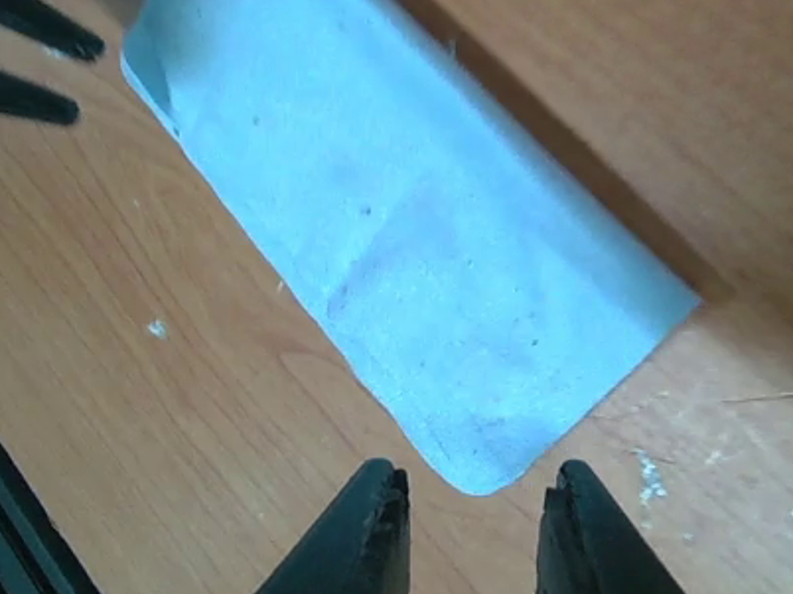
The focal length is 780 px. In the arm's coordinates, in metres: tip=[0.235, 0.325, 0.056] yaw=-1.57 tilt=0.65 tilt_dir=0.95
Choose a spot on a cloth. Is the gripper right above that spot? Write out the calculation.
Cloth: at (387, 229)
Going straight down, the gripper lands at: (615, 387)
Offset right in the picture ≈ -0.049 m
Offset up in the picture ≈ 0.024 m
Picture right, in the arm's axes = (cos(yaw), sin(yaw)) = (cos(-1.57), sin(-1.57)) = (0.001, -1.000)
Picture up, in the arm's axes = (-sin(yaw), cos(yaw)) = (1.000, 0.001)
Move = offset right · picture right + offset up · picture up = -0.049 · (0.001, -1.000) + 0.024 · (1.000, 0.001) = (0.024, 0.049) m
Target = tip + move = (0.235, 0.325) + (0.024, 0.049) = (0.259, 0.374) m
Distance to move = √(0.024² + 0.049²) = 0.055 m
Lined up (within 0.02 m)? 0.055 ≥ 0.02, so no
